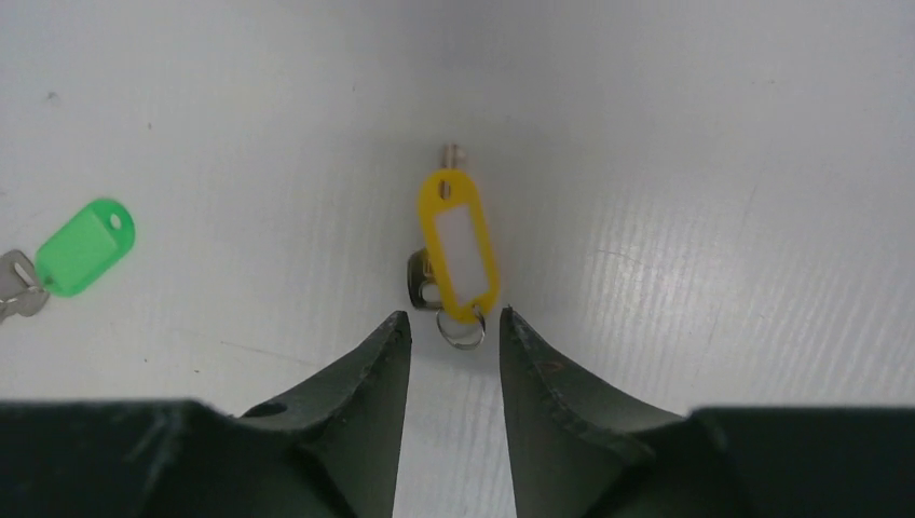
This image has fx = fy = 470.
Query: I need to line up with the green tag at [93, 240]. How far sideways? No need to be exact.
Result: To line the gripper up with the green tag at [93, 240], it needs to move 136 mm to the left.
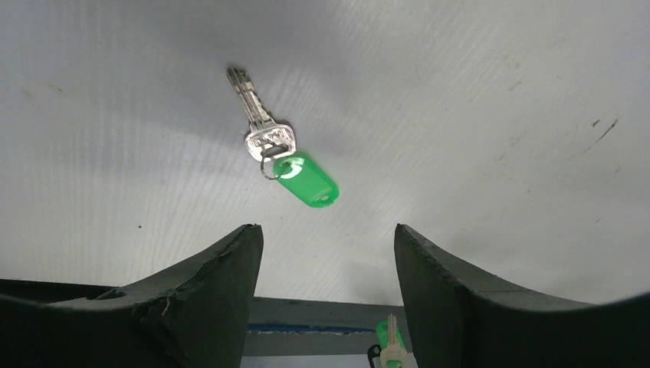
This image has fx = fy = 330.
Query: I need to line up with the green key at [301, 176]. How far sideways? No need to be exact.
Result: To line the gripper up with the green key at [301, 176], it needs to move 14 mm to the left.
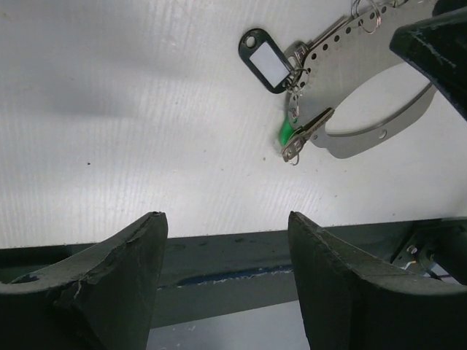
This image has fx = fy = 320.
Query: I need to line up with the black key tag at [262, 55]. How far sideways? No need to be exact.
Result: To line the gripper up with the black key tag at [262, 55], it needs to move 21 mm to the right.
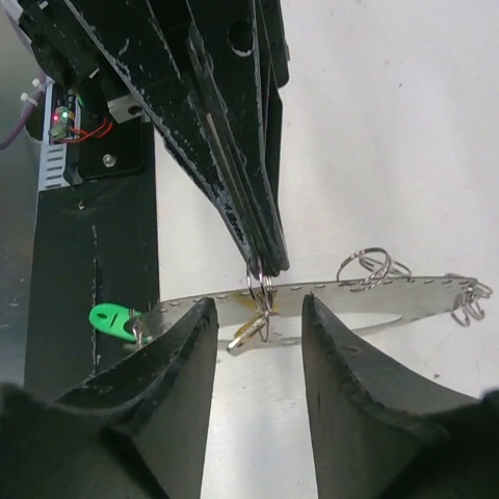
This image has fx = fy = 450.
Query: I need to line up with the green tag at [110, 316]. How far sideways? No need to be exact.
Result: To line the gripper up with the green tag at [110, 316], it needs to move 138 mm to the left.
